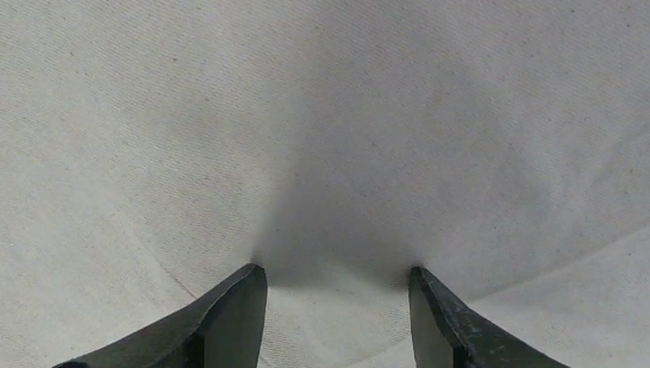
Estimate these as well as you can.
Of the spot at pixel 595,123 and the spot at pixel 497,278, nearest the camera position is the spot at pixel 595,123.
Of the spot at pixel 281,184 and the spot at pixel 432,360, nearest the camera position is the spot at pixel 432,360.
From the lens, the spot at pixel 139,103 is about 5.1 in away.
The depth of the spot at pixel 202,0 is 4.6 in.
